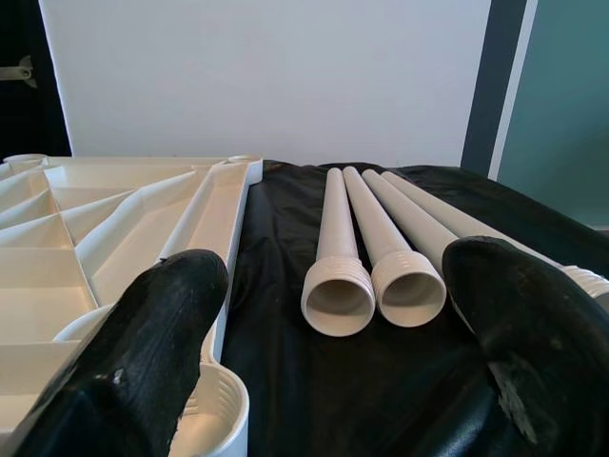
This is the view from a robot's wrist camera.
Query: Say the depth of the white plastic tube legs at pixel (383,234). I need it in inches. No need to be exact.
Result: roughly 12 in
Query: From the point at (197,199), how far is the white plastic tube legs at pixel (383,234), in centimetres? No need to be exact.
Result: roughly 22 cm
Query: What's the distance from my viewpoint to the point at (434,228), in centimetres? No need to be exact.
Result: roughly 35 cm
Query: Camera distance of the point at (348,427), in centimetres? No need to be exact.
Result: roughly 17 cm
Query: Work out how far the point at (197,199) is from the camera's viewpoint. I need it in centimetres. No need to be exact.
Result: roughly 43 cm
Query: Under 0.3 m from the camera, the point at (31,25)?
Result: no
